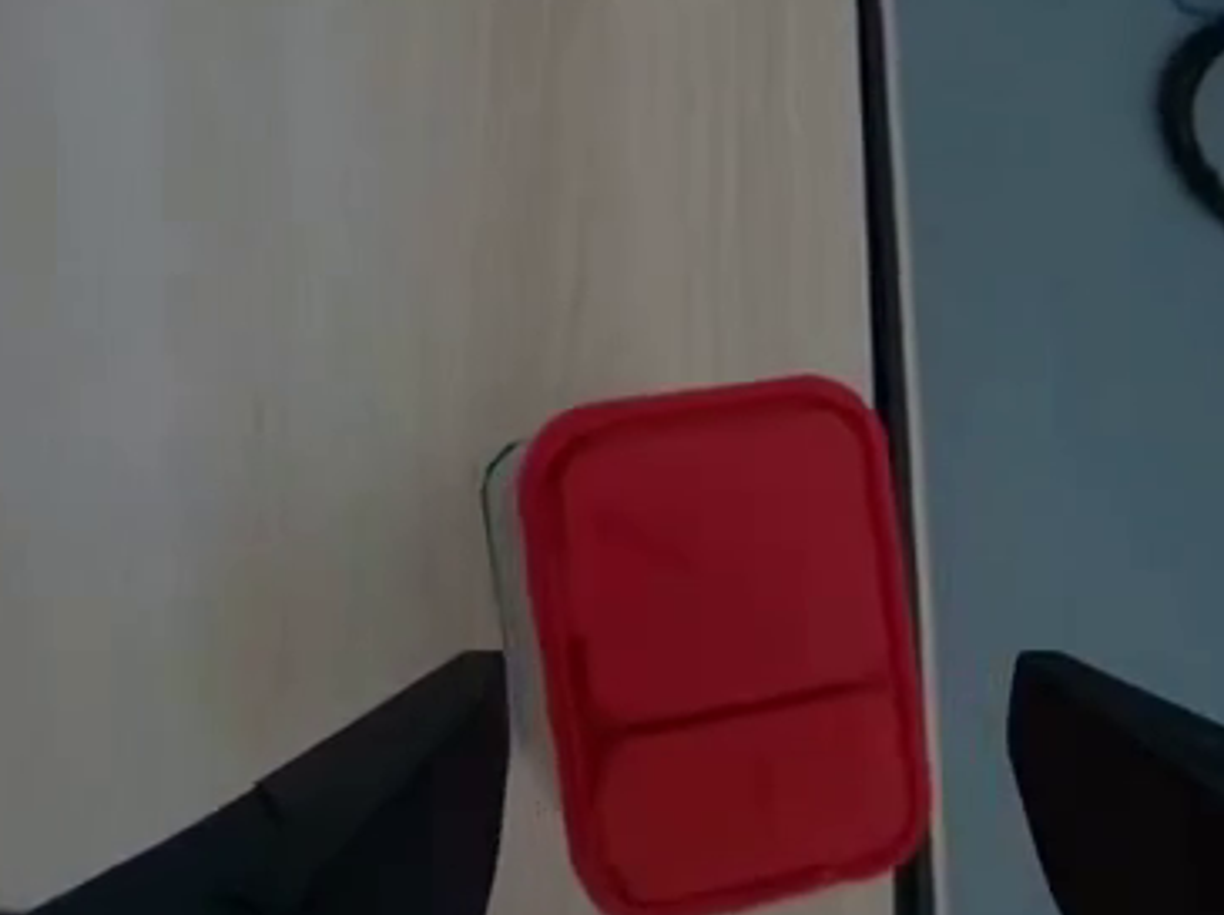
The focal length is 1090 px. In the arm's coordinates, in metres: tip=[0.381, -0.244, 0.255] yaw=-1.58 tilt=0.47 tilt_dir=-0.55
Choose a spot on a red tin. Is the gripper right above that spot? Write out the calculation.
Red tin: at (726, 645)
Where the gripper would land: (690, 670)
Offset right in the image ≈ 0.004 m
Offset up in the image ≈ 0.003 m
Image right, in the arm's axes = (cos(yaw), sin(yaw)) = (cos(-1.58), sin(-1.58)) = (-0.009, -1.000)
Image up, in the arm's axes = (-sin(yaw), cos(yaw)) = (1.000, -0.009)
Move = offset right * image right + offset up * image up = 0.004 * (-0.009, -1.000) + 0.003 * (1.000, -0.009) = (0.003, -0.004) m
New position = tip + move = (0.381, -0.244) + (0.003, -0.004) = (0.384, -0.248) m
Distance to move = sqrt(0.003^2 + (-0.004)^2) = 0.005 m
Lined up (within 0.02 m)? 0.005 < 0.02, so yes
